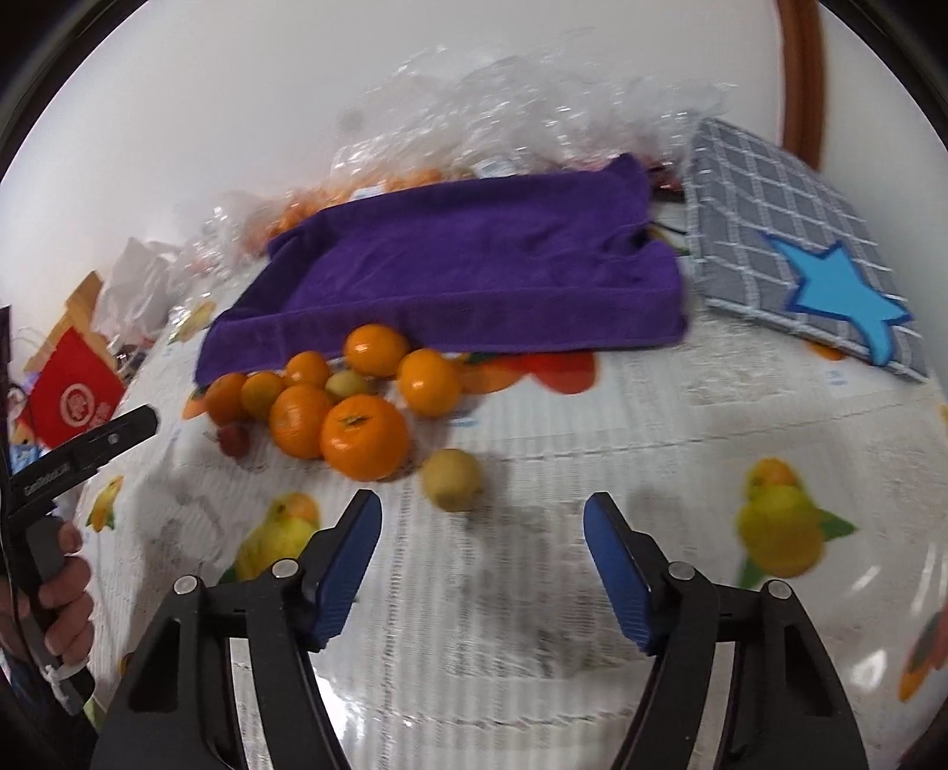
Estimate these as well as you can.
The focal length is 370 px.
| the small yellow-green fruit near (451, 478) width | 2.9 cm. |
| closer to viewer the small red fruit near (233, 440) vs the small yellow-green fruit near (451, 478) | The small yellow-green fruit. |
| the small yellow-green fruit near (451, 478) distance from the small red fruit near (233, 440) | 15.0 cm. |
